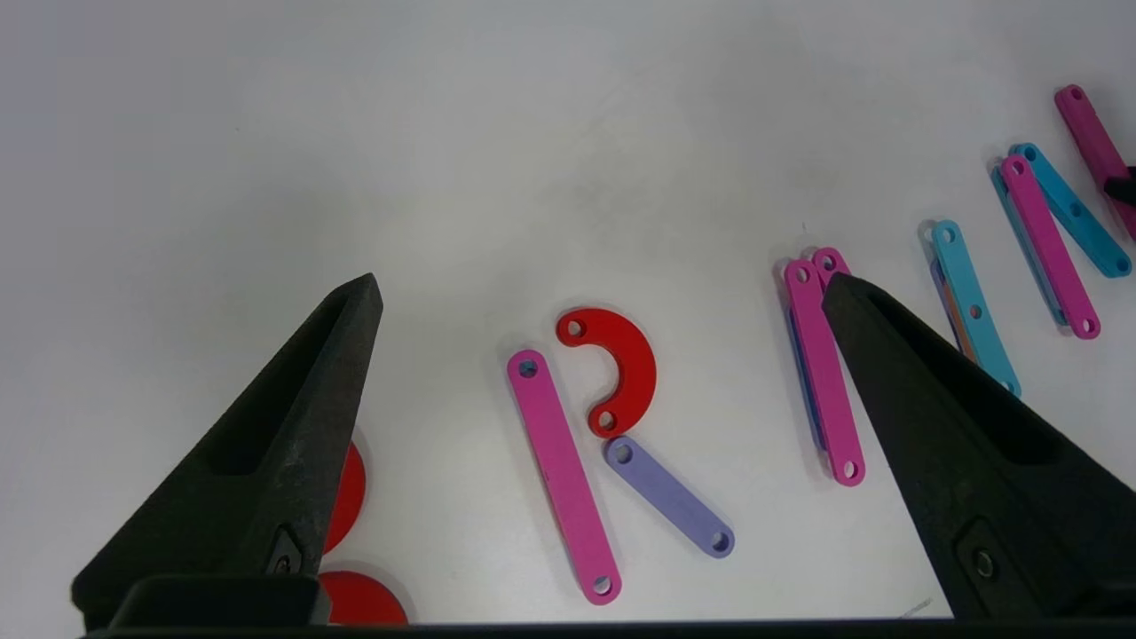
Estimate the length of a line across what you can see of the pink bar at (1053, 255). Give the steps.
Actual span: about 12.8 cm
Edges: (1009, 157), (1090, 338)
Span in the image = sqrt((1090 - 1009)^2 + (338 - 157)^2) = 198 px
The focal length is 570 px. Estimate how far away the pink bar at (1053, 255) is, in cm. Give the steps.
Depth = focal length * actual span / span in the image = 570 * 12.8 / 198 = 36.8 cm
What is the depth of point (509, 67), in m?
0.321
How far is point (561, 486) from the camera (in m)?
0.284
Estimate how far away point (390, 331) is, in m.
0.286
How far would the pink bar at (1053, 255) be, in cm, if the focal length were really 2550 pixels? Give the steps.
Depth = focal length * actual span / span in the image = 2550 * 12.8 / 198 = 164.8 cm
